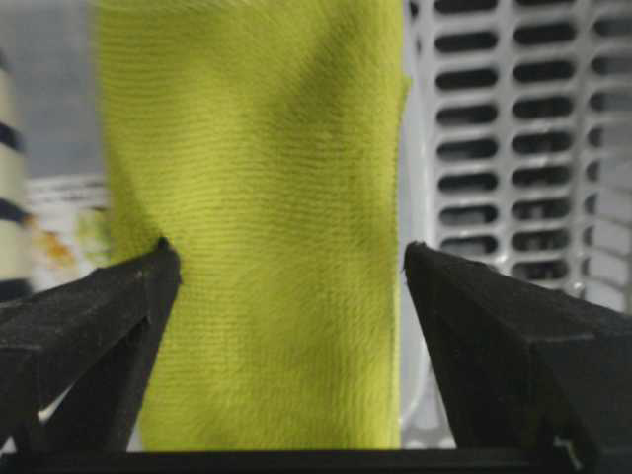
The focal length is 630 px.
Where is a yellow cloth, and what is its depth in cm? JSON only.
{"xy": [251, 113], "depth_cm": 14.6}
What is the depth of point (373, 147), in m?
0.143
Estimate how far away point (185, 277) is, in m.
0.168
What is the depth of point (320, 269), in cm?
14.8
